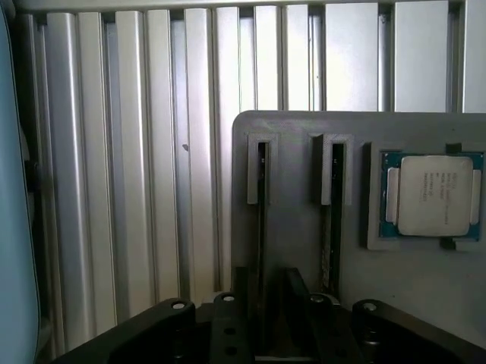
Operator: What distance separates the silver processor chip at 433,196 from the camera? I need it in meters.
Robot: 0.155 m
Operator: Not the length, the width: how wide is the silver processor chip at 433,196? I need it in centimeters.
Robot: 3.9 cm
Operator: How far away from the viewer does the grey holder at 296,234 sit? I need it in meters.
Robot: 0.171 m
